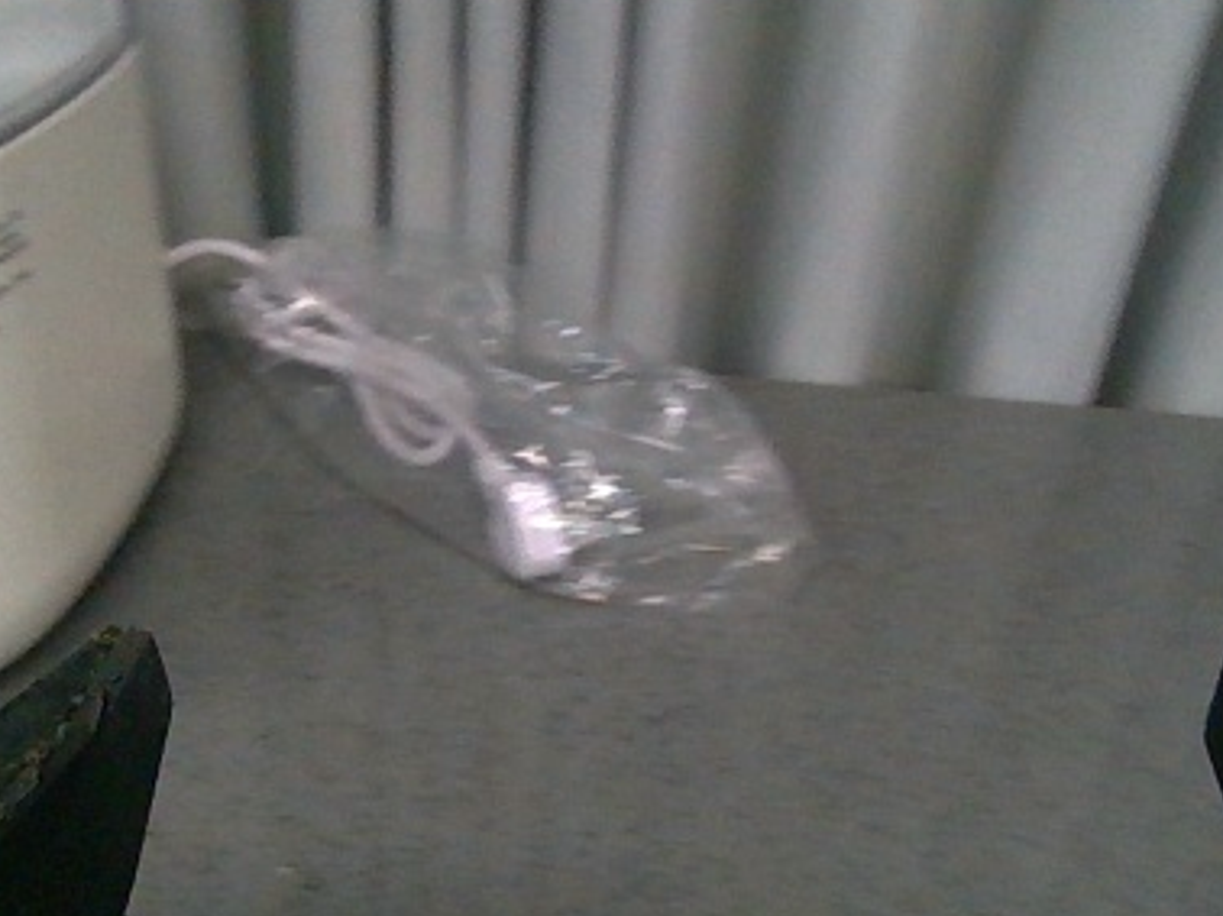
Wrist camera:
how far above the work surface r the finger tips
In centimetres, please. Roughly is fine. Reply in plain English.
The fingertips are 21 cm off the work surface.
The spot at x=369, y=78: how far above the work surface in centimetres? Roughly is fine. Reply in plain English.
Measured up from the work surface, the spot at x=369, y=78 is at 13 cm.
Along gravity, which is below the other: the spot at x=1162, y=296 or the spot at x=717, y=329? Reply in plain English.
Of the spot at x=1162, y=296 and the spot at x=717, y=329, the spot at x=717, y=329 is lower.
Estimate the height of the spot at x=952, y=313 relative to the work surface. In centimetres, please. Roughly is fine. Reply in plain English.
Relative to the work surface, the height of the spot at x=952, y=313 is 3 cm.
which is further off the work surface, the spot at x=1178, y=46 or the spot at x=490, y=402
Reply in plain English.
Of the spot at x=1178, y=46 and the spot at x=490, y=402, the spot at x=1178, y=46 is higher.
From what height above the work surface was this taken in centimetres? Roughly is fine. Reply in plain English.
The camera is 28 cm above the work surface.
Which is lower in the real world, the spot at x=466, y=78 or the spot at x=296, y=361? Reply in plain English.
The one that's lower is the spot at x=296, y=361.
